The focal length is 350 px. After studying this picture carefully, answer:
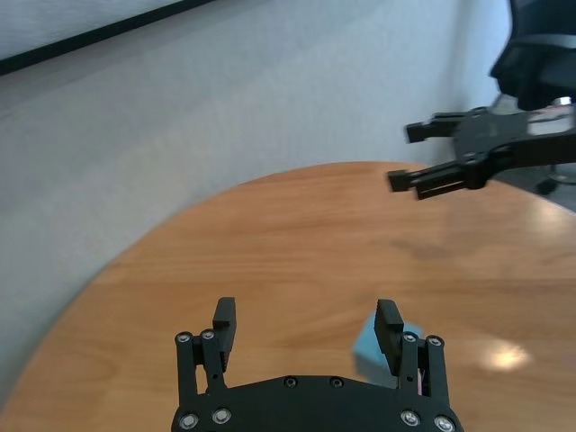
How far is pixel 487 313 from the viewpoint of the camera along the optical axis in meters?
0.297

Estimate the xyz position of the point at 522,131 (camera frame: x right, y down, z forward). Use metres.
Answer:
(0.181, -0.067, 0.265)

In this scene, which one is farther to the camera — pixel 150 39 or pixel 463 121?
pixel 150 39

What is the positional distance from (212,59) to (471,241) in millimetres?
416

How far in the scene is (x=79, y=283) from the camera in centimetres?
43.8

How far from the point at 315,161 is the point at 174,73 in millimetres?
381

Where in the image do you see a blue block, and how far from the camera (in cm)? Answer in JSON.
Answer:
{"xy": [368, 346], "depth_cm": 20.2}

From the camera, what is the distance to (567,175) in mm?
1564

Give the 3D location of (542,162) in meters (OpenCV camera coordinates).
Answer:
(0.192, -0.042, 0.259)

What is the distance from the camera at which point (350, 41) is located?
2.510 feet

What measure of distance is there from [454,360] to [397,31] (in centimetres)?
90.3

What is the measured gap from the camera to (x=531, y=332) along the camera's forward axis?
277 millimetres

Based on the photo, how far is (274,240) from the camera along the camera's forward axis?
0.429 meters

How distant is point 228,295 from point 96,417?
154mm

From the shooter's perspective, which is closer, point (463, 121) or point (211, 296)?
point (463, 121)

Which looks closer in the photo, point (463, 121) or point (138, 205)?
point (463, 121)

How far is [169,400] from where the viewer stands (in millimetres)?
296

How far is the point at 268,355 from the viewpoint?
12.21 inches
